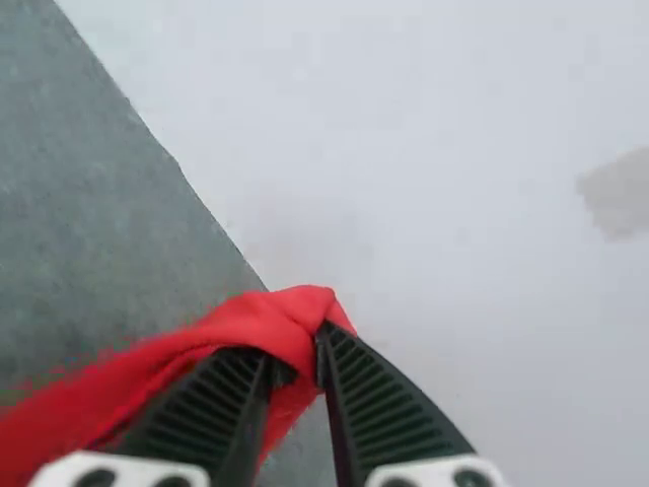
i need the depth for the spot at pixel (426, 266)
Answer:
Along the camera's viewing axis, the spot at pixel (426, 266) is 50.1 cm out.
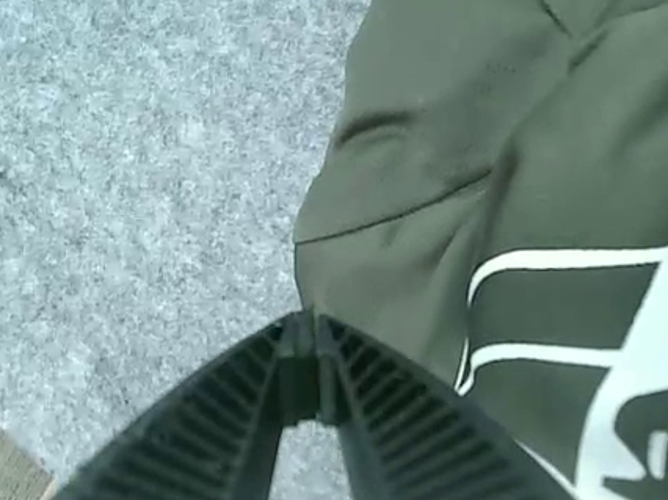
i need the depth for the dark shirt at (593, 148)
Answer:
Along the camera's viewing axis, the dark shirt at (593, 148) is 13.3 cm out.
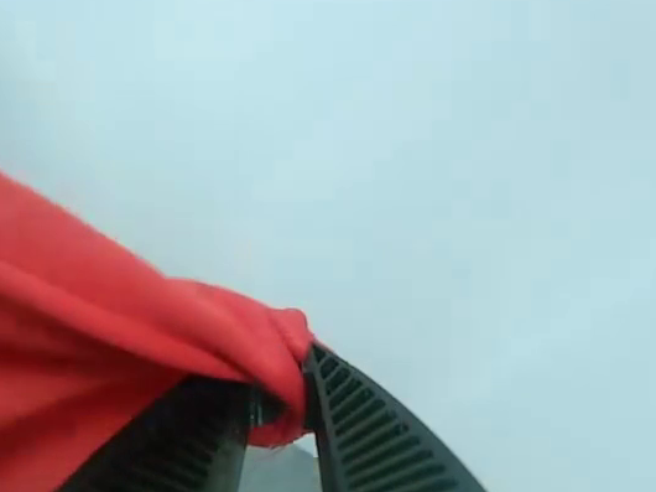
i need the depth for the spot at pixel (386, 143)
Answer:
Along the camera's viewing axis, the spot at pixel (386, 143) is 52.9 cm out.
